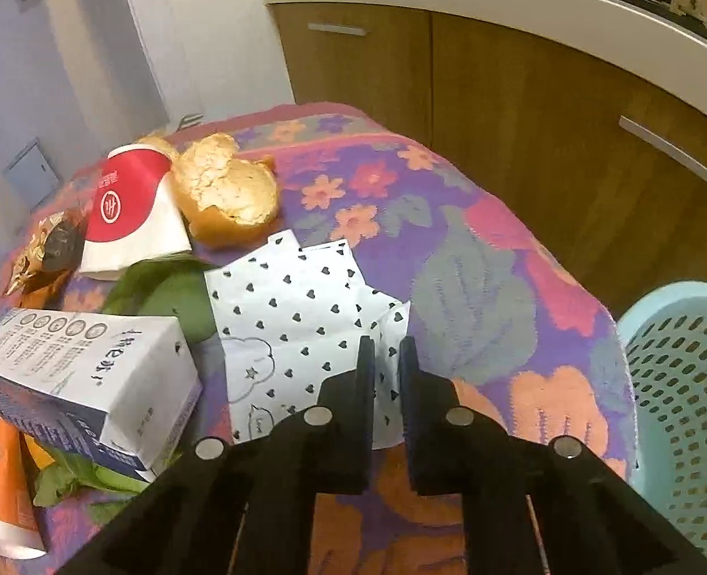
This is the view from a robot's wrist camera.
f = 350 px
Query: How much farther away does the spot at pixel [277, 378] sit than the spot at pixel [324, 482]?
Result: ~0.069 metres
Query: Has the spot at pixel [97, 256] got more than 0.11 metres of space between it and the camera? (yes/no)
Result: Yes
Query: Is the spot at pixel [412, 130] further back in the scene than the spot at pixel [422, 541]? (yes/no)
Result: Yes
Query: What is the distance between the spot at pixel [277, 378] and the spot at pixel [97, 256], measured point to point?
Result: ~0.150 metres
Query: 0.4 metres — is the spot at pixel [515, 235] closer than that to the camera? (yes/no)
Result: Yes
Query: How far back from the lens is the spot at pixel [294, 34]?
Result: ~0.509 metres
